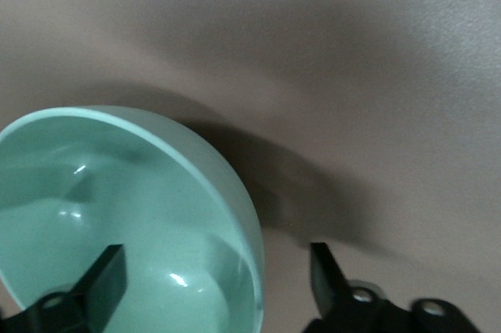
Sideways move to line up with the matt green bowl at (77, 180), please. Close to 3.1 inches left.
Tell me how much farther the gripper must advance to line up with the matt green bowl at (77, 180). 0.9 inches forward.
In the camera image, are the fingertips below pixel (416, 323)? No.
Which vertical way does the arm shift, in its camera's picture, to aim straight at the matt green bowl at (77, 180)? Nudge it up.
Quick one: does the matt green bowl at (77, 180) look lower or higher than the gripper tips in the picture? In the picture, the matt green bowl at (77, 180) appears higher than the gripper tips.
